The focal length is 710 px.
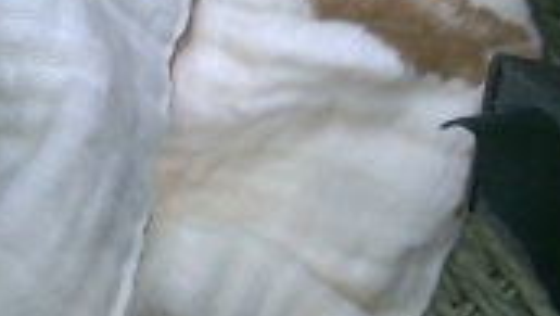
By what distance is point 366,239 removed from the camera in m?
0.129

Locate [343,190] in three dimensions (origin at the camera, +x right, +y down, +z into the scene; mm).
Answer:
(10, 6, 129)

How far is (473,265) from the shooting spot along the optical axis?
155mm

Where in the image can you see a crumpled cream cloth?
(278, 43)

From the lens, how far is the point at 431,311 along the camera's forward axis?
152 mm

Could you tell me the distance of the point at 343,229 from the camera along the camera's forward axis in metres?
0.128

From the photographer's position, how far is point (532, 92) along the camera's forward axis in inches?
3.80

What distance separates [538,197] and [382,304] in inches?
1.56

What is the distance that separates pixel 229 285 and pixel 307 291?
0.021 metres

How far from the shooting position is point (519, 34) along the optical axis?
0.139m

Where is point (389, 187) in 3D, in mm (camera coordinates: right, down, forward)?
(18, 5, 128)

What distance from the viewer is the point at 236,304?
0.342ft

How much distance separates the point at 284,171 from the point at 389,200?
2.1cm

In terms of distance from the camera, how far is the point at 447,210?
0.411 feet
